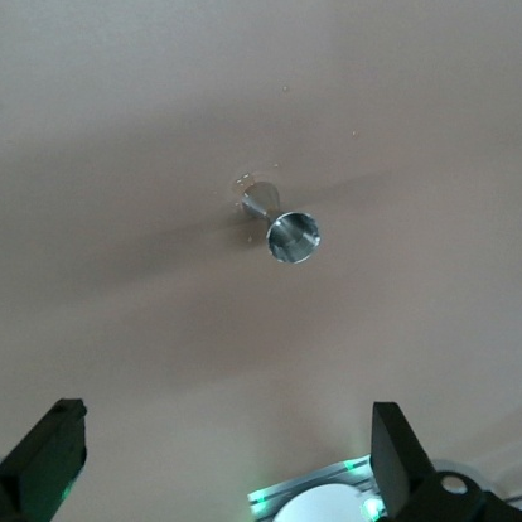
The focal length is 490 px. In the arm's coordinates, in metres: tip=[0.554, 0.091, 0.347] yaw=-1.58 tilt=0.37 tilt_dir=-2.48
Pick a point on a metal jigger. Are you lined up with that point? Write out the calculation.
Metal jigger: at (283, 227)
Spot straight below the gripper: (164, 160)
Offset right in the picture ≈ 0.097 m
Offset up in the picture ≈ -0.050 m
Picture right, in the arm's axes = (cos(yaw), sin(yaw)) = (cos(-1.58), sin(-1.58)) = (-0.009, -1.000)
Picture up, in the arm's axes = (-sin(yaw), cos(yaw)) = (1.000, -0.009)
Move = offset right * picture right + offset up * picture up = 0.097 * (-0.009, -1.000) + (-0.050) * (1.000, -0.009) = (-0.051, -0.097) m
Target = tip + move = (0.554, 0.091) + (-0.051, -0.097) = (0.503, -0.006) m
Distance to move = sqrt((-0.051)^2 + (-0.097)^2) = 0.110 m
Lined up (within 0.02 m)? 0.110 >= 0.02, so no
